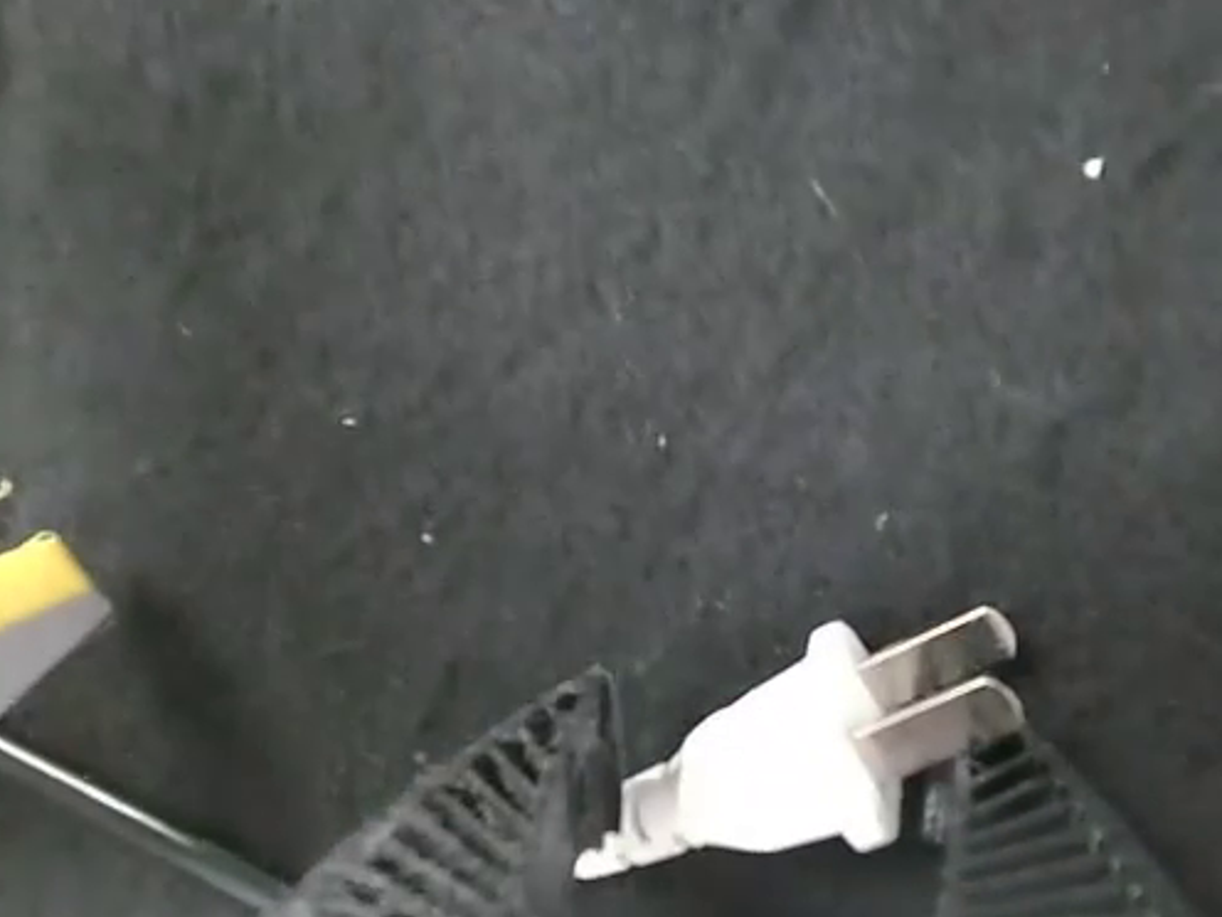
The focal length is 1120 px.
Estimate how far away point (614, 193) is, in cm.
12.1
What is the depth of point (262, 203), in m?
0.134
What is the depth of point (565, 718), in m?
0.113
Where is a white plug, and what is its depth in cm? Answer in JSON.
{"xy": [804, 760], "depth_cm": 11.1}
